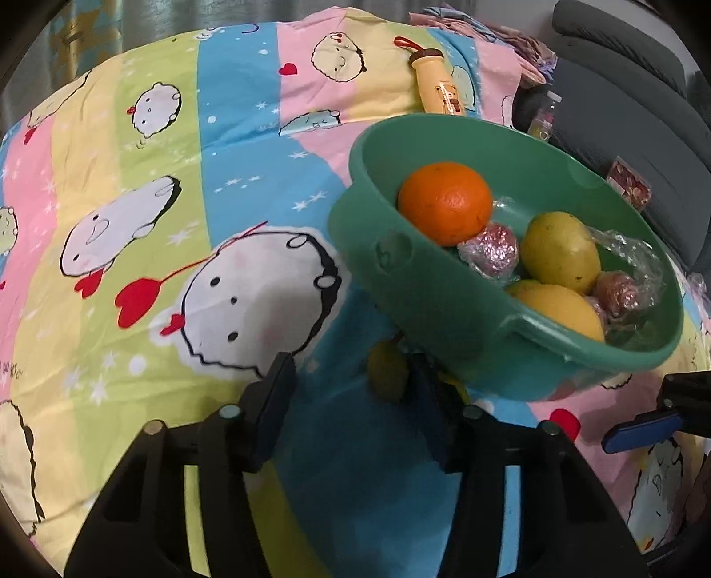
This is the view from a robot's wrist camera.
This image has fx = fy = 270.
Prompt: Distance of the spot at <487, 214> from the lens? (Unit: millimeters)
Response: 157 millimeters.

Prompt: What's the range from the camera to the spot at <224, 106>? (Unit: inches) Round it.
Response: 11 inches.

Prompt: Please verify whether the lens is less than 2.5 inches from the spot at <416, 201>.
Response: No.

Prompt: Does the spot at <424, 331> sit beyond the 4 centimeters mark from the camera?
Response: Yes.

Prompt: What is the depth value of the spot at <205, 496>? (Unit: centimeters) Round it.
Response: 4 centimeters.

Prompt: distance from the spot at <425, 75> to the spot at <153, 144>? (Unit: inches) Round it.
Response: 17 inches.

